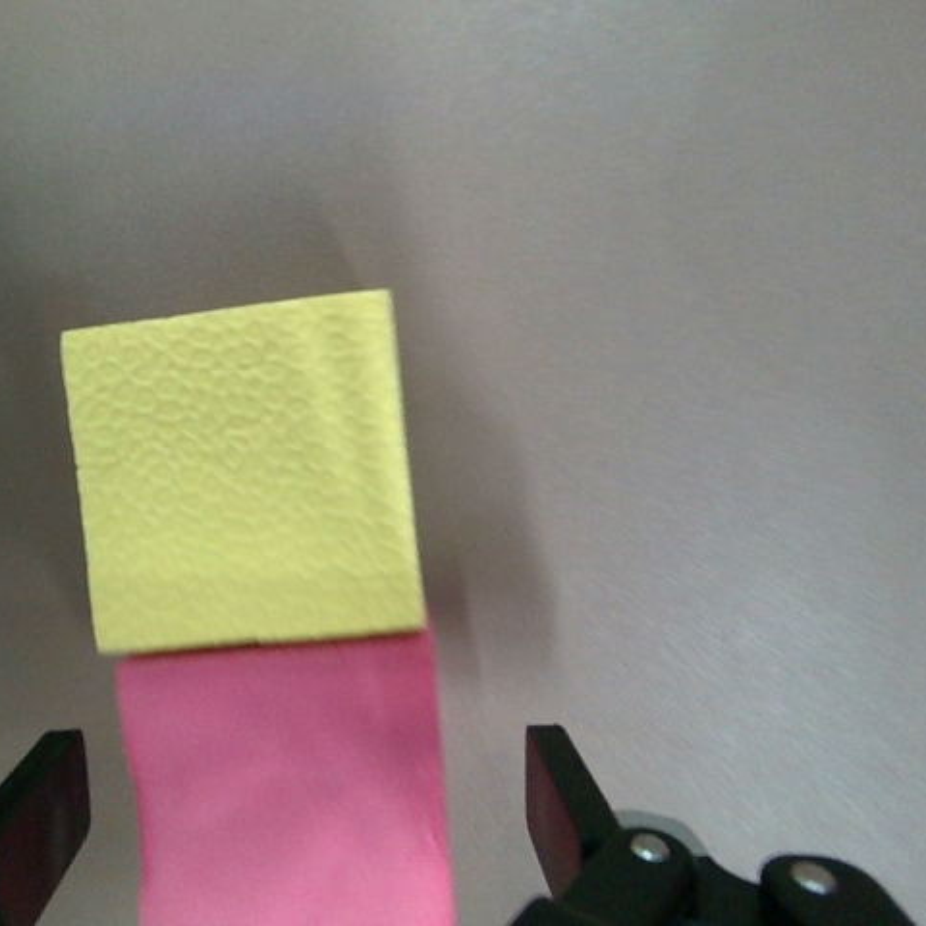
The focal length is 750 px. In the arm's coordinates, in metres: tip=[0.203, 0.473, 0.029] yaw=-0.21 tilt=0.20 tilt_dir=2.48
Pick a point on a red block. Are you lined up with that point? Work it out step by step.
Red block: pixel (280, 782)
Spot straight below the gripper: (308, 737)
Error right in the image ≈ 0.002 m
Error up in the image ≈ 0.002 m
Image right, in the arm's axes = (cos(yaw), sin(yaw)) = (cos(-0.21), sin(-0.21)) = (0.978, -0.208)
Image up, in the arm's axes = (-sin(yaw), cos(yaw)) = (0.208, 0.978)
Move = error right * image right + error up * image up = 0.002 * (0.978, -0.208) + 0.002 * (0.208, 0.978) = (0.002, 0.002) m
Goal = tip + move = (0.203, 0.473) + (0.002, 0.002) = (0.205, 0.475) m
Length of the move = sqrt(0.002^2 + 0.002^2) = 0.003 m
Lined up (within 0.02 m)? 0.003 < 0.02, so yes
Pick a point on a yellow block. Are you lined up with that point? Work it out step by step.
Yellow block: pixel (242, 469)
Spot straight below the gripper: (308, 737)
Error right in the image ≈ -0.003 m
Error up in the image ≈ 0.060 m
Image right, in the arm's axes = (cos(yaw), sin(yaw)) = (cos(-0.21), sin(-0.21)) = (0.978, -0.208)
Image up, in the arm's axes = (-sin(yaw), cos(yaw)) = (0.208, 0.978)
Move = error right * image right + error up * image up = -0.003 * (0.978, -0.208) + 0.060 * (0.208, 0.978) = (0.010, 0.059) m
Goal = tip + move = (0.203, 0.473) + (0.010, 0.059) = (0.213, 0.532) m
Length of the move = sqrt(0.010^2 + 0.059^2) = 0.060 m
Lined up (within 0.02 m)? 0.060 >= 0.02, so no
